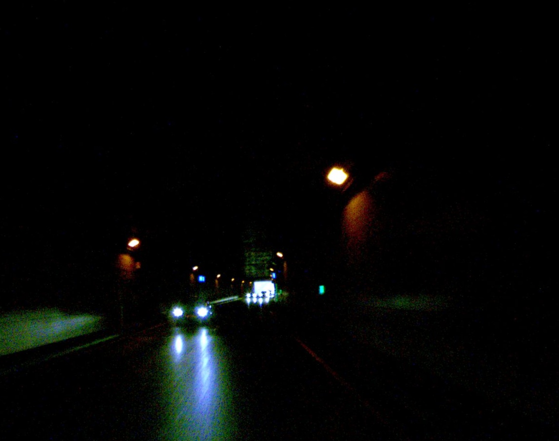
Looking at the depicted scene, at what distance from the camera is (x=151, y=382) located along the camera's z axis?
7980mm

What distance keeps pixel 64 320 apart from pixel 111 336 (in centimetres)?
240

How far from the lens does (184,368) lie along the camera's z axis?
9569 millimetres

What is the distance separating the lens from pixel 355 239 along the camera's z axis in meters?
11.1

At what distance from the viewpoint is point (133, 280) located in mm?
22375

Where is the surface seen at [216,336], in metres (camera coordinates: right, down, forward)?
(-2.42, 4.42, 16.40)

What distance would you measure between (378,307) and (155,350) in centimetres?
708

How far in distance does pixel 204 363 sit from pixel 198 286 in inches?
1508

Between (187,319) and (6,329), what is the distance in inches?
447

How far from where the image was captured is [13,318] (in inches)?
421

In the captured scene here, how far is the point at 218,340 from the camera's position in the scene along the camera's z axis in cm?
1484

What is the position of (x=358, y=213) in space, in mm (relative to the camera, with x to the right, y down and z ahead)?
(1845, -136, 10843)

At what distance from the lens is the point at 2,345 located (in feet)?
32.8

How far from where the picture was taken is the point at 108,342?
14889 millimetres

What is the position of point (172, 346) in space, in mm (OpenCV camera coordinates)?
(-3458, 4036, 13658)

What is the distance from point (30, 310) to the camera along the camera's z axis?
1154 centimetres

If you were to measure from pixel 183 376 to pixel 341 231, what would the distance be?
6207 mm
